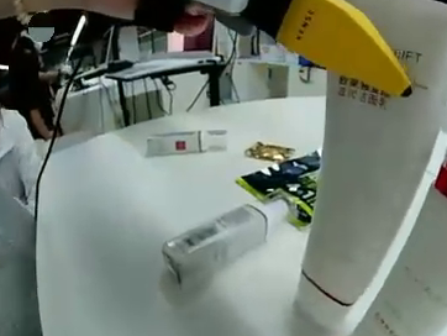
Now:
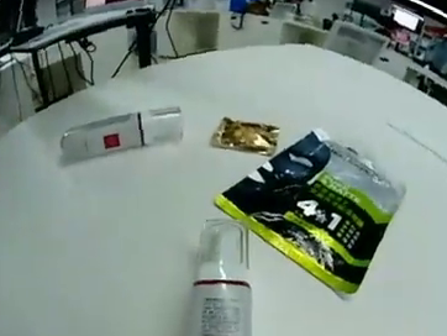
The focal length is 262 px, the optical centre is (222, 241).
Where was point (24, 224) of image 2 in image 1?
[115, 181]
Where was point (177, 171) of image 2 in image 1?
[218, 166]
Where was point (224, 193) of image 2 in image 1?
[242, 177]
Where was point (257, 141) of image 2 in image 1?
[276, 155]
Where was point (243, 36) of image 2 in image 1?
[310, 87]
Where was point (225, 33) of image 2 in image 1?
[294, 84]
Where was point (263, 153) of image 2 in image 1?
[276, 161]
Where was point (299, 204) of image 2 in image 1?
[287, 185]
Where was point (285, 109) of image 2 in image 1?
[307, 139]
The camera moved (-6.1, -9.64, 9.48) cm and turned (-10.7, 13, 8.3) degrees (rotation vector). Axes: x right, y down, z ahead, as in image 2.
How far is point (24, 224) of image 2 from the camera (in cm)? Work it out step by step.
In image 1: (115, 181)
Lens distortion: too large to triangulate
Depth ≈ 17.7 cm
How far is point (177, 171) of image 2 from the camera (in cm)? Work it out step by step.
In image 1: (218, 166)
Lens distortion: small
Without the rotation = (218, 166) rotated by (10.7, -13, -8.3) degrees = (139, 112)
Disparity in y = 112 - 171 = -59 px
Pixels from centre = 112 - 241 = -129 px
Depth = (focal length · move down - pixels from centre · move ahead) / disparity = (262 · (-9.64) - (-129) · 9.48) / (-59) = (-2525.68 - (-1222.92)) / (-59) = -1302.76 / (-59) = 22.1 cm
